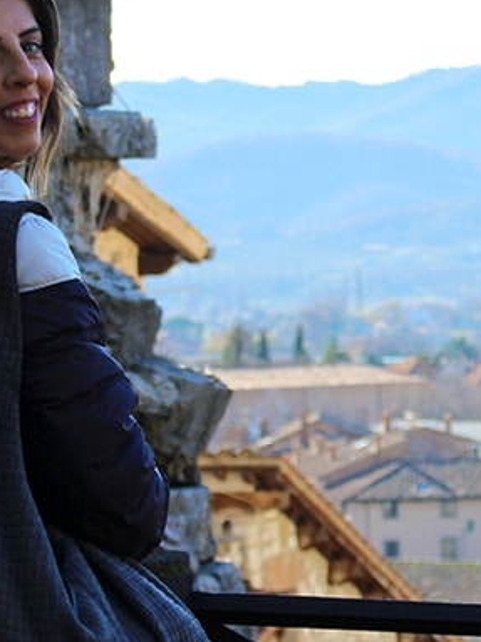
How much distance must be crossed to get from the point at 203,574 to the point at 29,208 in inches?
108

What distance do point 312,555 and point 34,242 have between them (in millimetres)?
12742

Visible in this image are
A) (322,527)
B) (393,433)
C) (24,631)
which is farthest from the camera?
(393,433)

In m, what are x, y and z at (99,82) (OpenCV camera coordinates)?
(-0.32, -0.54, 4.62)

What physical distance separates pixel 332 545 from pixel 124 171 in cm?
517

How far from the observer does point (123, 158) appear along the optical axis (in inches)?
189

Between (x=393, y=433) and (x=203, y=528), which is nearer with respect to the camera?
(x=203, y=528)

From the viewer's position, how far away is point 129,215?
10774 mm

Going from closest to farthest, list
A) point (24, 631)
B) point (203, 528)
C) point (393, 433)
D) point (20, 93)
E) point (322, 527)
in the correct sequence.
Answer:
1. point (24, 631)
2. point (20, 93)
3. point (203, 528)
4. point (322, 527)
5. point (393, 433)

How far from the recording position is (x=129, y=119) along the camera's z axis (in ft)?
15.7

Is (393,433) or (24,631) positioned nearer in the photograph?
(24,631)

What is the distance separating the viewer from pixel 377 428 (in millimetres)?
73052

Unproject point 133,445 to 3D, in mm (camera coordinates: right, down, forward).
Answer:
(-94, 108, 1775)

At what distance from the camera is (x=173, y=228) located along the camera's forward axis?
1122 centimetres

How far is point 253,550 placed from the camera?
13.4m

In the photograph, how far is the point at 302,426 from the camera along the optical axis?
56140 mm

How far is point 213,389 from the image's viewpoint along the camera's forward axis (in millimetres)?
4565

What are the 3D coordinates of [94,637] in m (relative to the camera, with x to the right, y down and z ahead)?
(-0.12, 0.26, 1.69)

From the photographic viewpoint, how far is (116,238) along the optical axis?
446 inches

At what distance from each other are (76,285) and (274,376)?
7328 cm

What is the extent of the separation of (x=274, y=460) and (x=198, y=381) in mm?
8380

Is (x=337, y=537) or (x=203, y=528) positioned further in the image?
(x=337, y=537)

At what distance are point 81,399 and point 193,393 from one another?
2.71 meters
